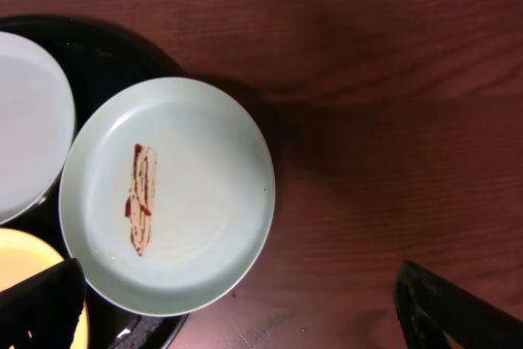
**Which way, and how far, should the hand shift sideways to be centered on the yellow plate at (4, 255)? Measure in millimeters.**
205 millimeters left.

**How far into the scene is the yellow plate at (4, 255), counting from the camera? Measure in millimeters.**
275 millimeters.

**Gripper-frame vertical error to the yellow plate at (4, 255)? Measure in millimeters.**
109 millimeters down.

